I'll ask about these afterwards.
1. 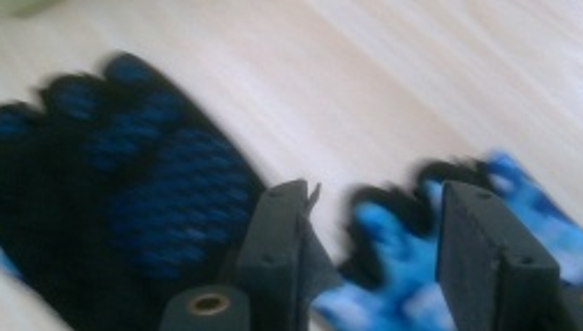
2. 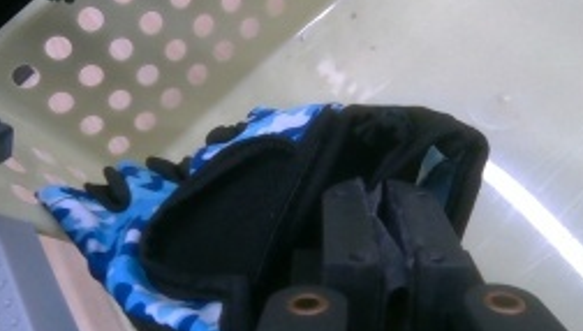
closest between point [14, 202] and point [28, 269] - Point [28, 269]
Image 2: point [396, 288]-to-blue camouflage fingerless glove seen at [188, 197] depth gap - 1.7 in
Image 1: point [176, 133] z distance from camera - 7.2 in
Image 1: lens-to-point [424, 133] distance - 7.6 in
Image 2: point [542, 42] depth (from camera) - 7.3 in
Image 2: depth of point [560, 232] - 6.1 in
